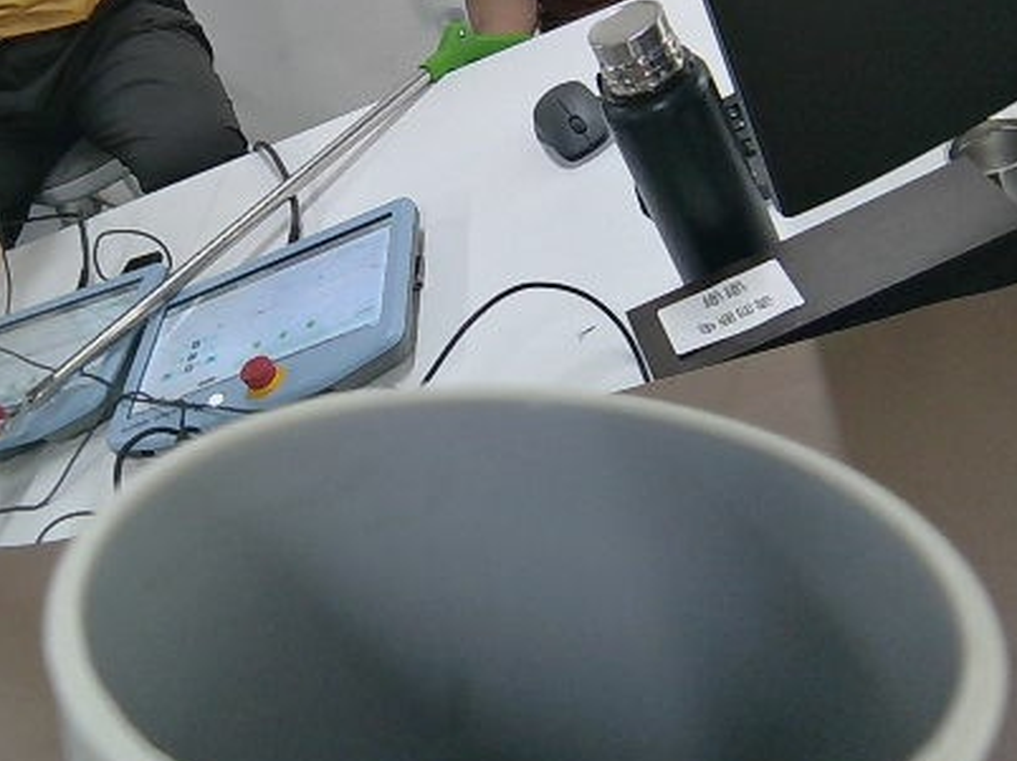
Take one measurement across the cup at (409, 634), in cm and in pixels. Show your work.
Real span ≈ 8.3 cm
Endpoints: (46, 634), (1000, 634)
Span in the image = 1000 - 46 = 954 px
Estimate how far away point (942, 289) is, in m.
0.665
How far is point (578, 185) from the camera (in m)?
1.026
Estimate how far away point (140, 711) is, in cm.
11.8
